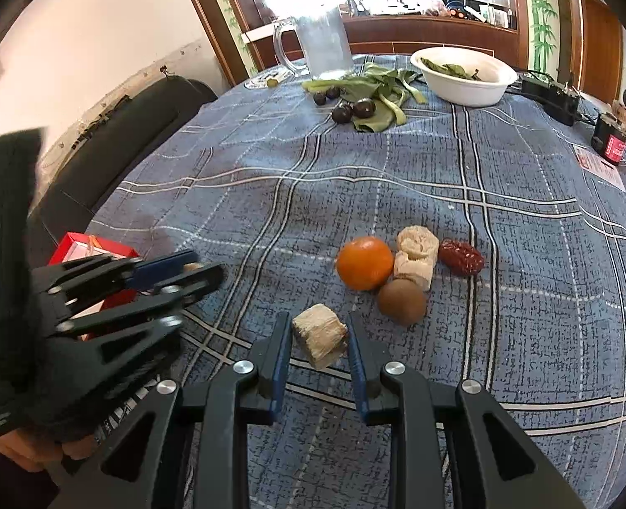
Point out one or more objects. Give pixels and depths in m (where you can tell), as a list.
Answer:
- wrinkled red date [462,256]: 0.130 m
- red box [77,248]
- clear glass pitcher [320,41]
- dark sofa [125,128]: 0.773 m
- brown kiwi [401,301]: 0.121 m
- white bowl [465,80]: 0.194 m

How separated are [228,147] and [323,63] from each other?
212mm

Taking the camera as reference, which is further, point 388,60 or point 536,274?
point 388,60

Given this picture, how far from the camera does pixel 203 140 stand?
1.150 feet

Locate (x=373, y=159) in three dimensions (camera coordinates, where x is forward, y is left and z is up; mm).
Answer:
(213, -54, 85)

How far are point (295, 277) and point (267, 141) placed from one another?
0.194 meters

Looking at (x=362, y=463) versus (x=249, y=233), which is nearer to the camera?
(x=362, y=463)

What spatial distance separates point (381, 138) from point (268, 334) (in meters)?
0.198

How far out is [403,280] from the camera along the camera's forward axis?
12.6 cm

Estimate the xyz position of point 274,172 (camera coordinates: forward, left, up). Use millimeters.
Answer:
(232, 37, 78)

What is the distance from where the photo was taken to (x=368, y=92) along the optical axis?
27.7cm

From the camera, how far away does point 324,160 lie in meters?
0.229

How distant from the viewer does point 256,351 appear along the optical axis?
0.087m

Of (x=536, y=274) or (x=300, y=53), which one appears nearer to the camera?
(x=536, y=274)

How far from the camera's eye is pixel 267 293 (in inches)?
6.48

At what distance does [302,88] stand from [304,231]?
33.1cm

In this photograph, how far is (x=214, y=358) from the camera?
14.2cm

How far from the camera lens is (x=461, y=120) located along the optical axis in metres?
0.210
